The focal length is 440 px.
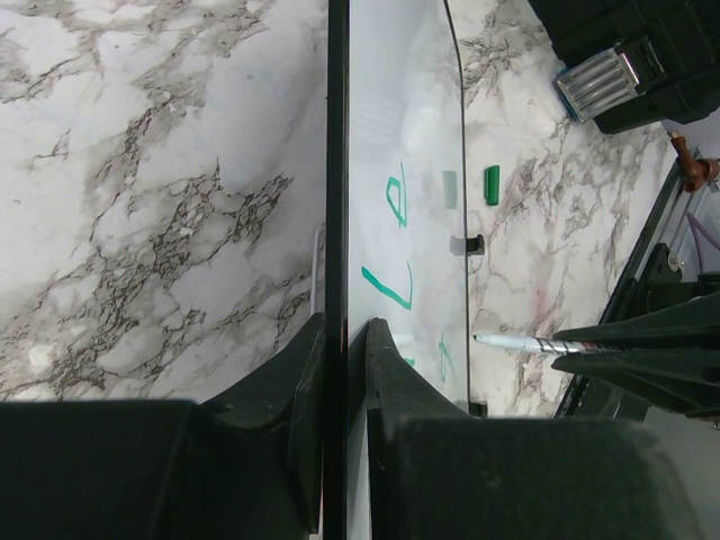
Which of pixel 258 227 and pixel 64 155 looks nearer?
pixel 64 155

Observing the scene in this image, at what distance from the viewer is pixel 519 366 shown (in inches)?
18.16

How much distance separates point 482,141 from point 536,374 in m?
0.256

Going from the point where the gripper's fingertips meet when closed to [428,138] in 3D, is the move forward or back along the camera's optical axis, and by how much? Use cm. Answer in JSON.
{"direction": "forward", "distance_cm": 11.4}

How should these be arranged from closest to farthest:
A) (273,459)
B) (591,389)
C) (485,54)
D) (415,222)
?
(273,459) → (415,222) → (485,54) → (591,389)

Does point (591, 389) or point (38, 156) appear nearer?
point (38, 156)

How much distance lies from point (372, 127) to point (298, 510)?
125mm

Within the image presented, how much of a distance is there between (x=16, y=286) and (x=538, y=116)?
52.2 cm

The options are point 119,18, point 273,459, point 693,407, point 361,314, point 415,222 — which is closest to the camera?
point 273,459

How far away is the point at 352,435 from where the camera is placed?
4.87 inches

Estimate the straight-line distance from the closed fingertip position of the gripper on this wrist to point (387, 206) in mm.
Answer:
55

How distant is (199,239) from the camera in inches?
11.99

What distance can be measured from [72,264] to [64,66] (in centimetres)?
12.4

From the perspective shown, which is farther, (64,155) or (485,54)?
(485,54)

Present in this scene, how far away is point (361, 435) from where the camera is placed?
0.432ft

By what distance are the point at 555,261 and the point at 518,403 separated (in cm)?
16.9

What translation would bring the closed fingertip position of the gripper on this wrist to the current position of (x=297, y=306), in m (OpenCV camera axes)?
(-0.044, 0.005, 0.189)

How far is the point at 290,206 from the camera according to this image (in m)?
0.341

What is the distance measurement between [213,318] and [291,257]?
7.4 centimetres

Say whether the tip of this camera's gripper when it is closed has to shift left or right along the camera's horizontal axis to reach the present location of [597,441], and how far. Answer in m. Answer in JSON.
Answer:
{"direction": "right", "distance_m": 0.024}

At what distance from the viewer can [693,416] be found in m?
0.255

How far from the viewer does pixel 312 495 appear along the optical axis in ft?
0.322

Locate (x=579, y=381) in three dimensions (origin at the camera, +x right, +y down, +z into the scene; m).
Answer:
(0.255, 0.125, 0.513)

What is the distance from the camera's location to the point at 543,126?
1.708 ft

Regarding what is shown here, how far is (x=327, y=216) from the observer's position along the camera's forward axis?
0.131 meters

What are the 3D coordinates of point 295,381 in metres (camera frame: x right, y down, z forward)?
(-0.014, 0.022, 0.090)

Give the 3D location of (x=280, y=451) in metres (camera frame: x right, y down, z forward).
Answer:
(-0.012, 0.025, 0.063)
